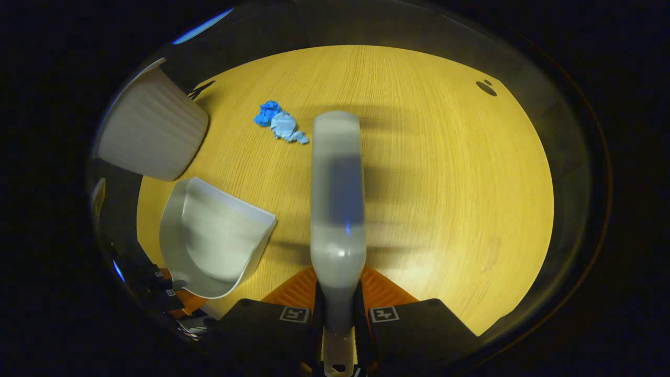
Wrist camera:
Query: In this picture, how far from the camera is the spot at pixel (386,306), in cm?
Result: The depth is 6.9 centimetres.
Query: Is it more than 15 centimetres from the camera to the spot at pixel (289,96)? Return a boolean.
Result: True
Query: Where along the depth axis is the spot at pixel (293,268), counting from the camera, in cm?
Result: I'd say 16.8 centimetres.
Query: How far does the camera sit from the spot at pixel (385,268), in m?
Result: 0.153 metres, roughly.
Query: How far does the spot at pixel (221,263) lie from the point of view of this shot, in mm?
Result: It's about 178 millimetres away.
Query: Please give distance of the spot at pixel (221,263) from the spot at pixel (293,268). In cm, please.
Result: I'd say 11.9 centimetres.
